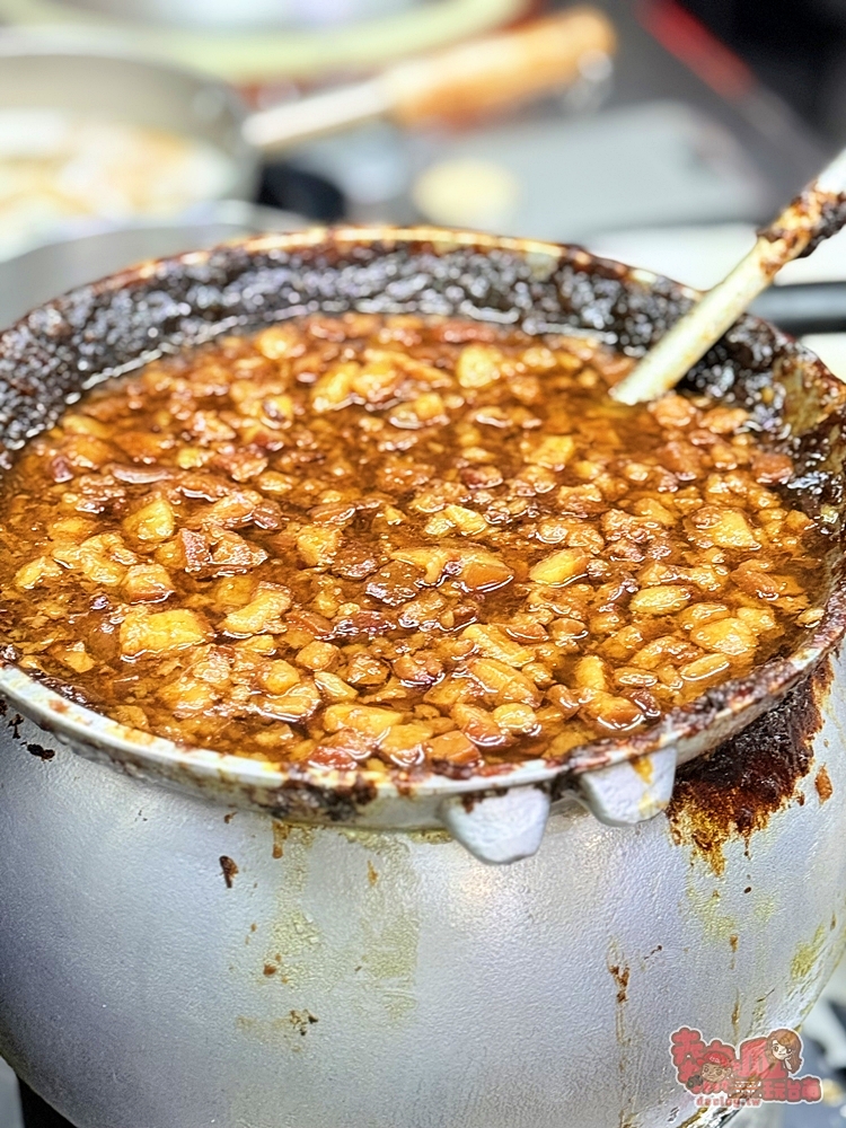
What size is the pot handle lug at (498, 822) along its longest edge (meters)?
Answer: Best guess, 0.032 m.
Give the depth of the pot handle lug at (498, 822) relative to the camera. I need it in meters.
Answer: The pot handle lug at (498, 822) sits about 0.670 m away.
